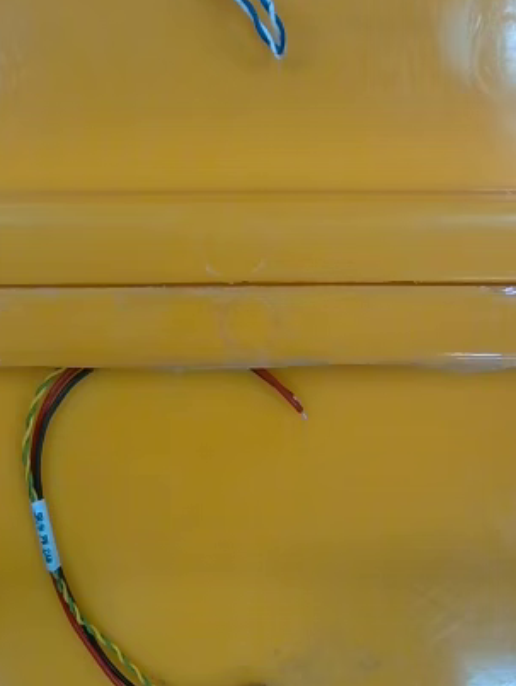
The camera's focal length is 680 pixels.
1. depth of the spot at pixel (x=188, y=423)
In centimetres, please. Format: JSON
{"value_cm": 19.8}
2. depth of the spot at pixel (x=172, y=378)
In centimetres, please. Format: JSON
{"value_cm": 19.6}
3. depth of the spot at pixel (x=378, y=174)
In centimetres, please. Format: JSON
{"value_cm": 19.1}
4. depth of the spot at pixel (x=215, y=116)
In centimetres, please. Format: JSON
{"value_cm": 18.5}
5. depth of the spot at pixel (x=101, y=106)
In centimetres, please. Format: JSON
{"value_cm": 18.2}
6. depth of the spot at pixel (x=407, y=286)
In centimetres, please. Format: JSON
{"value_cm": 13.1}
